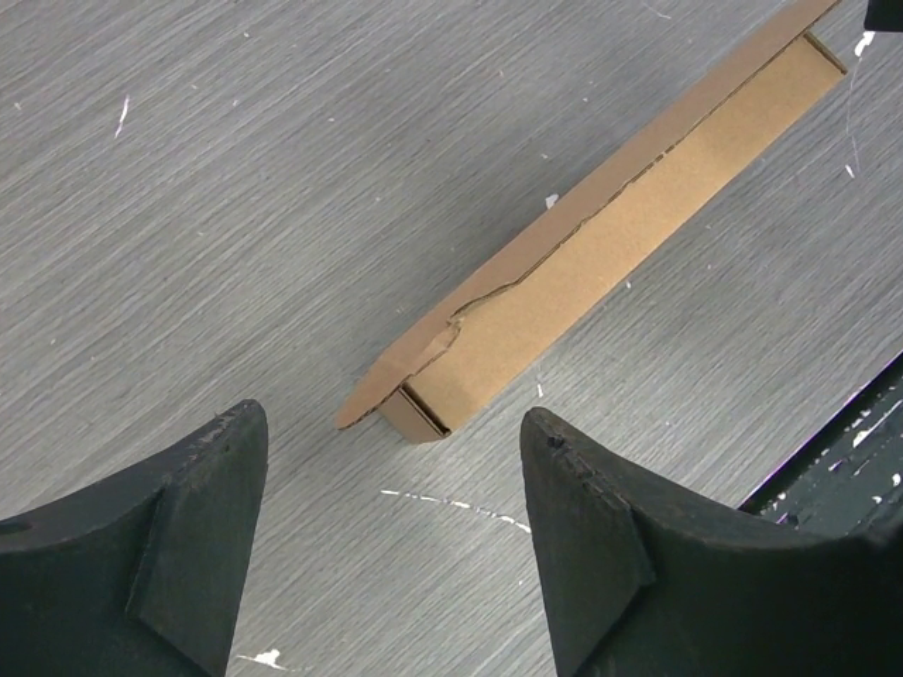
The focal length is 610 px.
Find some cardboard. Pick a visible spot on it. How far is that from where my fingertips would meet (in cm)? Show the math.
Where the fingertips would meet: pixel (391, 415), depth ≈ 14.9 cm
Cardboard: pixel (524, 296), depth ≈ 19.0 cm
Ahead = object depth − fingertip depth = 19.0 − 14.9 = 4.1 cm
Right of the fingertips ≈ 4.1 cm
Down from the fingertips ≈ -3.2 cm
Total distance = √(ahead² + right² + down²) = √(4.1² + 4.1² + (-3.2)²) = 6.6 cm
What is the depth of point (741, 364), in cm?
33.6
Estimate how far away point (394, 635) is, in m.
0.300
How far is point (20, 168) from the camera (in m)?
0.323
